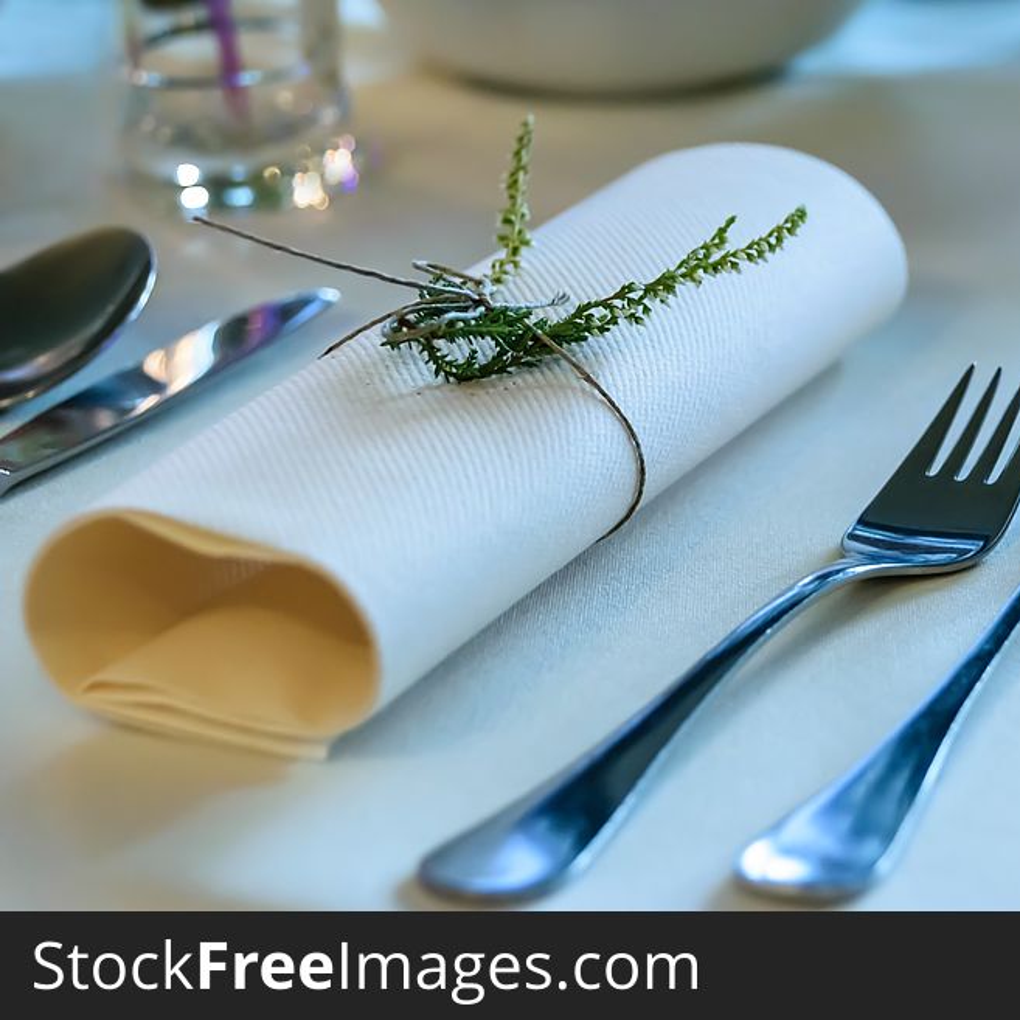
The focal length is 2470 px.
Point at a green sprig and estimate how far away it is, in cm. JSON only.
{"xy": [587, 319], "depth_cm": 50.2}
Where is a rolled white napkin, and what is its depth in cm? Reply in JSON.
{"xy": [447, 474], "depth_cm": 46.6}
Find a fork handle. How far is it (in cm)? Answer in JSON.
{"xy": [606, 772], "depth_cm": 42.9}
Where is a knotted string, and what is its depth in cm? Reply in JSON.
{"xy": [452, 309], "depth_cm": 49.9}
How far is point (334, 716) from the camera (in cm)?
44.2
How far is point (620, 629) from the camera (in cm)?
48.2
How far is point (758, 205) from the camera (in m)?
0.566
